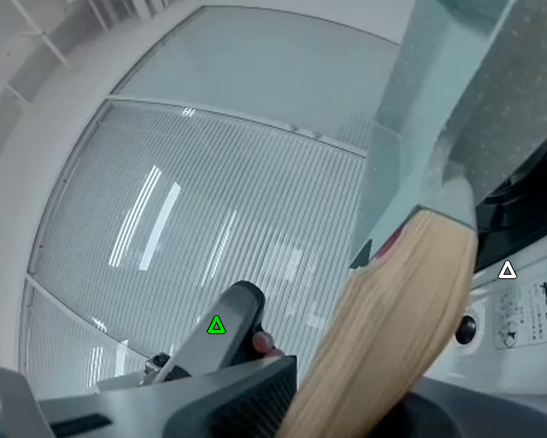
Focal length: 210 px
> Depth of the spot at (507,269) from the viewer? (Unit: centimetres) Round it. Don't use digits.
nine centimetres
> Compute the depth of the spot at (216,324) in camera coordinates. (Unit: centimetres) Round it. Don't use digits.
thirteen centimetres
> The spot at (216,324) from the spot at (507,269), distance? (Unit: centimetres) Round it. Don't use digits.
twenty centimetres
